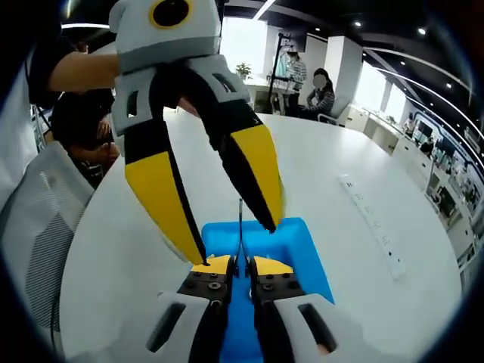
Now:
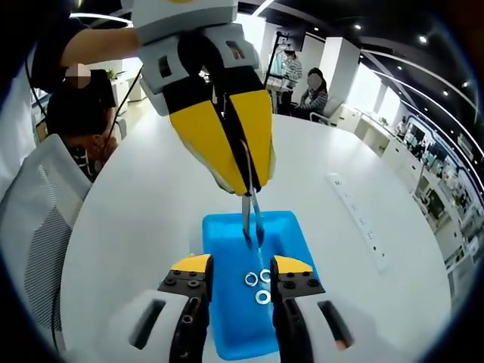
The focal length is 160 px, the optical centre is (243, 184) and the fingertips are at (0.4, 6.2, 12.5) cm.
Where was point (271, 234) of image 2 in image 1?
[280, 242]
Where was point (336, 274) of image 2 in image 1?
[350, 283]
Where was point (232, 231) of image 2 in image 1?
[235, 239]
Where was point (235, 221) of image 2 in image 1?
[237, 230]
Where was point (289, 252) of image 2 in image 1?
[298, 261]
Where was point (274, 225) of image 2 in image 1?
[282, 233]
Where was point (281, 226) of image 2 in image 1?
[290, 234]
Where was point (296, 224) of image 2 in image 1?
[306, 232]
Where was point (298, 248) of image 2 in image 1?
[308, 258]
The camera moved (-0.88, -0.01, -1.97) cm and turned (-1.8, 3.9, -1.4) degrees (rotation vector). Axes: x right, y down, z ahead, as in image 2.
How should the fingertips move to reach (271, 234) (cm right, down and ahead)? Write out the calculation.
Match in image 1: (280, 242)
Lens distortion: small
Corrected for the turn = (280, 242) rotated by (1.8, -3.9, 1.4) degrees = (267, 236)
Disparity in x = 267 - 271 = -4 px, too small to triangulate
Depth by eye ≈ 23.2 cm
Right of the camera ≈ 4.4 cm
Down from the camera ≈ 7.5 cm
Offset = (right, down, depth) - fingertips = (4.4, 7.5, 23.2) - (0.4, 6.2, 12.5) = (4.0, 1.3, 10.7) cm
Between the fingers? no
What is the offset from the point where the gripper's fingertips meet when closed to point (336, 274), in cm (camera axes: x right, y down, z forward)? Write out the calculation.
Match in image 1: (350, 283)
Lens distortion: too large to triangulate
Depth by eye ≈ 19.6 cm
Right of the camera ≈ 15.1 cm
Down from the camera ≈ 14.4 cm
Offset = (right, down, depth) - fingertips = (15.1, 14.4, 19.6) - (0.4, 6.2, 12.5) = (14.7, 8.2, 7.1) cm
Between the fingers? no
